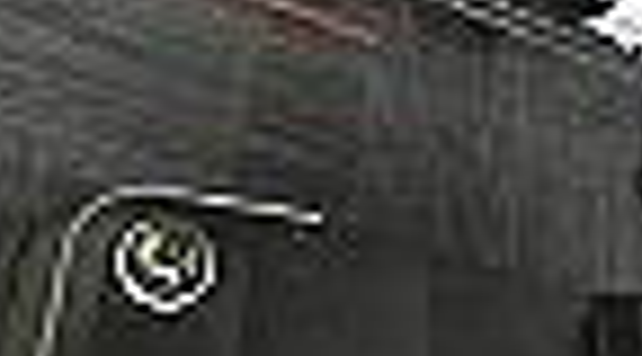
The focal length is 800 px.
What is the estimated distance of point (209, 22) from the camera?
88.4 cm

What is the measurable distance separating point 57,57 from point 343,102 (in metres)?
0.283

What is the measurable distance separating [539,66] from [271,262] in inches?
25.11

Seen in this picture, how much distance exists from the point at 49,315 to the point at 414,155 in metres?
0.537

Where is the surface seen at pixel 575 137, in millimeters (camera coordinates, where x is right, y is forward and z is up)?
(326, 1005, 53)

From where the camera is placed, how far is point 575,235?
0.947 meters

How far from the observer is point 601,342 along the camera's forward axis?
610 mm

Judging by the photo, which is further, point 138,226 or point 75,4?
point 75,4

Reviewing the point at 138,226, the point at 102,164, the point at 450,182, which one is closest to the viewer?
the point at 138,226

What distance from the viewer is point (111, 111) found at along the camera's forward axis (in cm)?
81.3

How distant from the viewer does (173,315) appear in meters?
0.464

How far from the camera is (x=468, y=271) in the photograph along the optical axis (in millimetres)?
607

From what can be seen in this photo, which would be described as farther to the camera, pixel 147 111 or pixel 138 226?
pixel 147 111

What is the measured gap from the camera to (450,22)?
998 millimetres

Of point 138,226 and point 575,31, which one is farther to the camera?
point 575,31

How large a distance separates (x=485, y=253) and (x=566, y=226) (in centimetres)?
12.6

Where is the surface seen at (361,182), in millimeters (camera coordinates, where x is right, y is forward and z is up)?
(45, 876, -6)

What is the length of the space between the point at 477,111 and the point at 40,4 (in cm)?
47.3

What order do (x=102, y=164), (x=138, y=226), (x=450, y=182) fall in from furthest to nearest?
(x=450, y=182), (x=102, y=164), (x=138, y=226)

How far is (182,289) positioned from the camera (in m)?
0.468

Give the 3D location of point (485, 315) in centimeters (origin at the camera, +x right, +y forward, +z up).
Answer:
(12.5, 58.9, -10.4)

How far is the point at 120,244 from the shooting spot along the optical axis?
1.542 feet

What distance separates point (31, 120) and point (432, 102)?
0.423 metres
